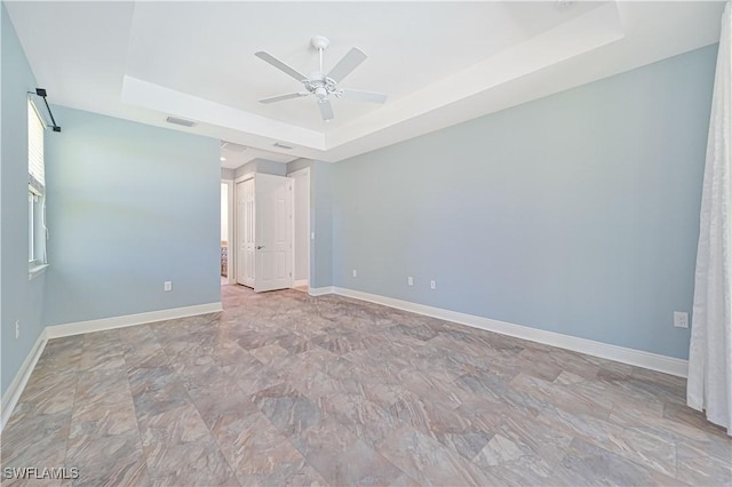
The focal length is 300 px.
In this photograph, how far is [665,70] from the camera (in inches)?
100

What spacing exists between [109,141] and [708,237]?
226 inches

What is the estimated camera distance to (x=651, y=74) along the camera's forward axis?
103 inches

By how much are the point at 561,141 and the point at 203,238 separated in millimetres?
4659

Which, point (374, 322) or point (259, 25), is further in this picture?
point (374, 322)

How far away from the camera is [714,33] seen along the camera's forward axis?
225cm

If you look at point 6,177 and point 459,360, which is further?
point 459,360

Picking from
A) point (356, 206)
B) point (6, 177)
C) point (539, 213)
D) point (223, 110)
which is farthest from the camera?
point (356, 206)

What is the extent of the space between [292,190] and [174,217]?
108 inches

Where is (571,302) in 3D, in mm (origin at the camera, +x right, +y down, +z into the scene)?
(2058, 591, 3055)

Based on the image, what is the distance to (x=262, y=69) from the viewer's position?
3121 millimetres

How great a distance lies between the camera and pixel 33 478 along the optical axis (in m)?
1.43

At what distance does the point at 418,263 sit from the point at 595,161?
2410 mm

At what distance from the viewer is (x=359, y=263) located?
218 inches

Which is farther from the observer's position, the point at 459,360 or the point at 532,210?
the point at 532,210

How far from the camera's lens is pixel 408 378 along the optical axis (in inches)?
96.9

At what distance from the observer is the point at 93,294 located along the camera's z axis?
11.8 feet

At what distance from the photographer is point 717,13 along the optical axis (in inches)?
81.0

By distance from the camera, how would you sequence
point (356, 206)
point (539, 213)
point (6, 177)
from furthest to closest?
point (356, 206) > point (539, 213) > point (6, 177)

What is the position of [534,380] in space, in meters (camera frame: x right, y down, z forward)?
(1.35, 1.09, 2.43)

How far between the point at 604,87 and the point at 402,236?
2.88 meters

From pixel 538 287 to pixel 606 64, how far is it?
213cm

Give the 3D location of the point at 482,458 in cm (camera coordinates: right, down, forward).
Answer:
(60, 112, 158)
